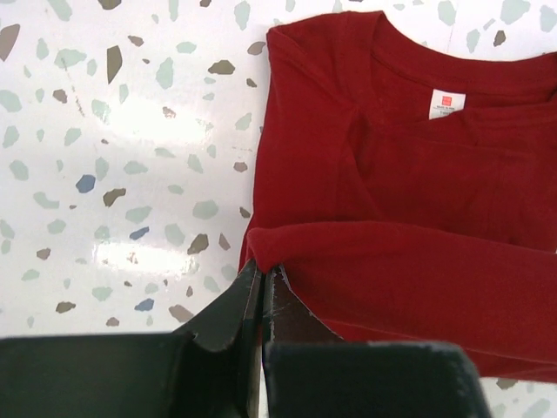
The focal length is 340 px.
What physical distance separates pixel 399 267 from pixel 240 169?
144mm

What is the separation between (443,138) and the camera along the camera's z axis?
25.4 centimetres

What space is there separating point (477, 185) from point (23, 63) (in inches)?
13.59

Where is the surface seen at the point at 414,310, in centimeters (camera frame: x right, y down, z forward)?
(6.1, 4.6, 15.9)

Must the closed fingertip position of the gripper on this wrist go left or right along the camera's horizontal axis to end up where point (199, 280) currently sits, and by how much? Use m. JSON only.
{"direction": "left", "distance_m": 0.058}

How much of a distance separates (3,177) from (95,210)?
2.76 inches

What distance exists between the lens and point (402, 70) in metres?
0.250

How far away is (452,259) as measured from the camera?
167mm

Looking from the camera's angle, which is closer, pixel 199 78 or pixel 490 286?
pixel 490 286

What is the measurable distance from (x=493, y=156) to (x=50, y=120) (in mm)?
332

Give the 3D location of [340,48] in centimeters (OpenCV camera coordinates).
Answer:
(4.0, -11.5, 23.7)

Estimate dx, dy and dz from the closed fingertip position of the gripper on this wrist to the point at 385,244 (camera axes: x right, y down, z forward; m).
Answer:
(0.058, -0.009, 0.018)

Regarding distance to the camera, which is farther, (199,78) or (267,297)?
(199,78)

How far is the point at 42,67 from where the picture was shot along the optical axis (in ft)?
0.795

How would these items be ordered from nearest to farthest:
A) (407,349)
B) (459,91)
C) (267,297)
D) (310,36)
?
(407,349), (267,297), (310,36), (459,91)

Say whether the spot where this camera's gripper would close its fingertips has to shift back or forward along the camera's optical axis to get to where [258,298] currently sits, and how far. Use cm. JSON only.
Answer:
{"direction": "back", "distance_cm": 4.7}

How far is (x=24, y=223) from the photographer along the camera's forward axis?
0.254 m

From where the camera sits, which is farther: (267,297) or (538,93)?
(538,93)

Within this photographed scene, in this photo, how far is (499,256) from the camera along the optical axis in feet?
0.560

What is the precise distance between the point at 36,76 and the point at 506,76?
1.148 ft

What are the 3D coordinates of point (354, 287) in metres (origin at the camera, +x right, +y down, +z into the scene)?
(0.033, 0.035, 0.158)

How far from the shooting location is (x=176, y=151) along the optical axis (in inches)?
10.04

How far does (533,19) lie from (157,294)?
36.1 cm

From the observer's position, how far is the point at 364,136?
0.816ft

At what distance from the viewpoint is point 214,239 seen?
0.264 m

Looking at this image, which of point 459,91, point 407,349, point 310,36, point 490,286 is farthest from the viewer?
point 459,91

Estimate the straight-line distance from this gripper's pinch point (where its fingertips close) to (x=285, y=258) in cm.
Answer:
1.0
